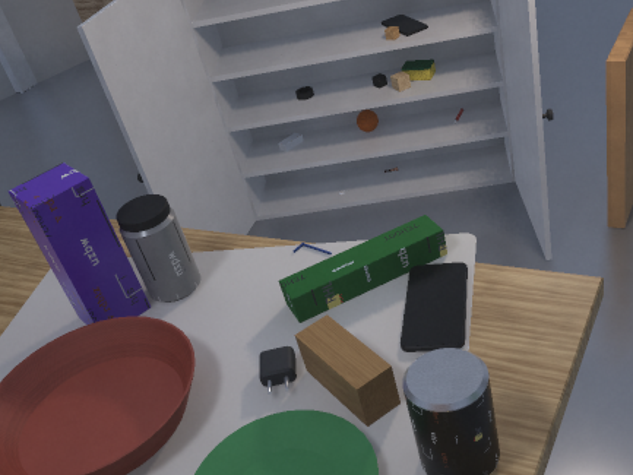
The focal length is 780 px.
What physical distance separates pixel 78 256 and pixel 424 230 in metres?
0.41

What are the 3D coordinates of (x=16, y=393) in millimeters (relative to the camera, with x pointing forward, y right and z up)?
(901, -339, -178)

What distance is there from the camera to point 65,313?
1.06 m

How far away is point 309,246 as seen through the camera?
1048mm

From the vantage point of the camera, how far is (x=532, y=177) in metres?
1.94

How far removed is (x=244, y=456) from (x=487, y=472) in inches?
9.44

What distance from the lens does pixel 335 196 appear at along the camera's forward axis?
2432mm

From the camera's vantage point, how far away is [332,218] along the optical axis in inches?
92.99

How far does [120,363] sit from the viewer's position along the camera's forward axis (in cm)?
93.9

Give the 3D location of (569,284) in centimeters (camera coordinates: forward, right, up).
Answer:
(87.0, 28.9, -5.3)

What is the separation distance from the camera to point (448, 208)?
7.422 ft

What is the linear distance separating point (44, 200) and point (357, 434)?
0.44 metres

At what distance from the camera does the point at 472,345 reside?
0.83 m
